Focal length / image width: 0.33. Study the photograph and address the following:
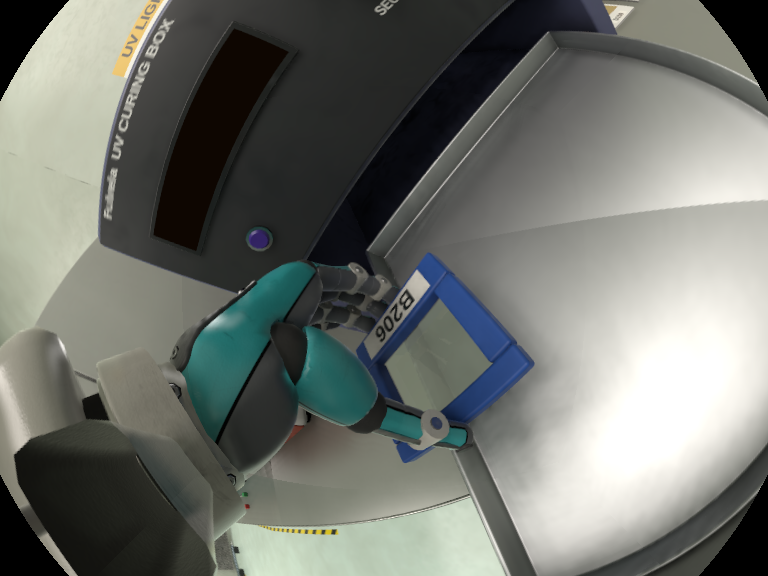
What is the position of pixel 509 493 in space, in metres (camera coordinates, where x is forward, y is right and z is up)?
(0.095, 0.067, -0.110)

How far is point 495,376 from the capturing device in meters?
0.077

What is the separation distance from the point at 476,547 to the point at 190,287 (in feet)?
4.643

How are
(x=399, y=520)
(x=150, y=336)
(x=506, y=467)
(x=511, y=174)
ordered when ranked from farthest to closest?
(x=399, y=520) > (x=150, y=336) > (x=511, y=174) > (x=506, y=467)

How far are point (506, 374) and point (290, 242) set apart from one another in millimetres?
144

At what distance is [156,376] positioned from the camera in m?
0.029

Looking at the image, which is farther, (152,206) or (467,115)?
(467,115)

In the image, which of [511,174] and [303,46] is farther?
[511,174]

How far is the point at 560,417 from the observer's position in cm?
9.4

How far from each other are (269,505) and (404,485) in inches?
19.83

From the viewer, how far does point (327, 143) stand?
4.89 inches

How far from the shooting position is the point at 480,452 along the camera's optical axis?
119mm

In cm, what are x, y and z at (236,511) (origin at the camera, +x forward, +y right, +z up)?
(2.8, -2.7, -4.1)

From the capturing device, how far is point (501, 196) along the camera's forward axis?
16.2 cm

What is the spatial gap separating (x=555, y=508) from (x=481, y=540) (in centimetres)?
121.3

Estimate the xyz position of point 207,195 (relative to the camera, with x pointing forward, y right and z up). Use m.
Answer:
(0.117, -0.101, 0.053)

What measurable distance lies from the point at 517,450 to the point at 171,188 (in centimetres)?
23.9

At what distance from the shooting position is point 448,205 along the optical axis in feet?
0.665

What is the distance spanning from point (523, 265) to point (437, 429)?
110 millimetres

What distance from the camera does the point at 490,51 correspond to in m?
0.239

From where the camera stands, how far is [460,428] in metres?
0.075

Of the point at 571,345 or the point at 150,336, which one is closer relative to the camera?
the point at 571,345

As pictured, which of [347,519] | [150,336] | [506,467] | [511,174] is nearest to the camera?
[506,467]
